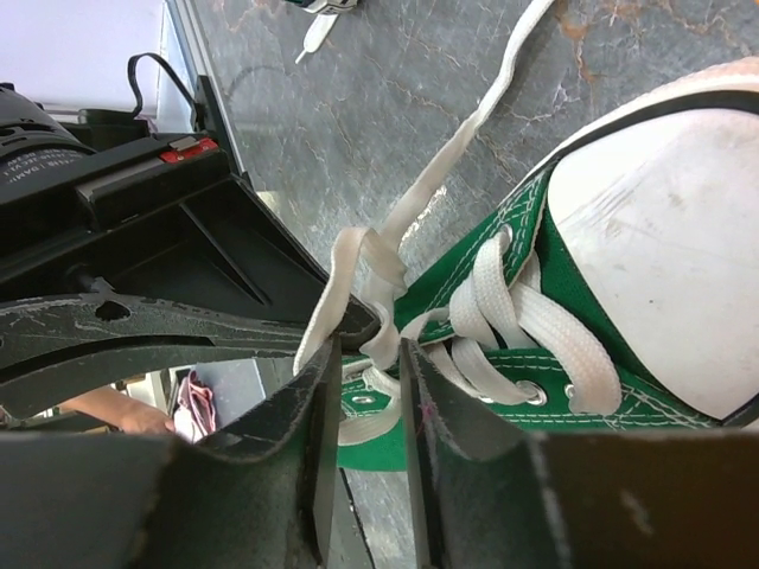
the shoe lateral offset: right: 0.055 m
